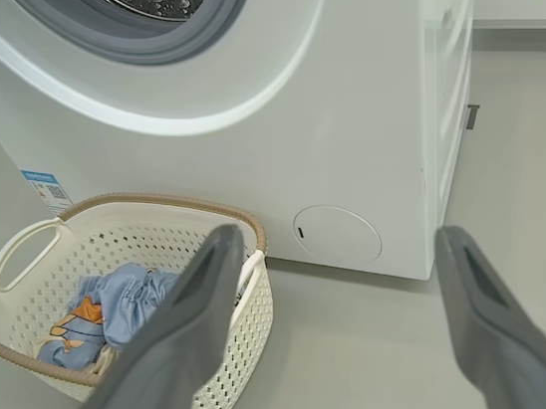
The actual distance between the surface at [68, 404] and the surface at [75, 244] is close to 19.5 centimeters.
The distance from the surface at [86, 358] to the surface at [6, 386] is 16.2 centimeters.
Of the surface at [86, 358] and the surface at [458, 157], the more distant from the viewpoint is the surface at [458, 157].
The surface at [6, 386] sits 62.6 centimeters from the camera.
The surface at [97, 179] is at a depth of 66.9 centimeters.
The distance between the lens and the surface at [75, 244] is 64.0 centimeters.
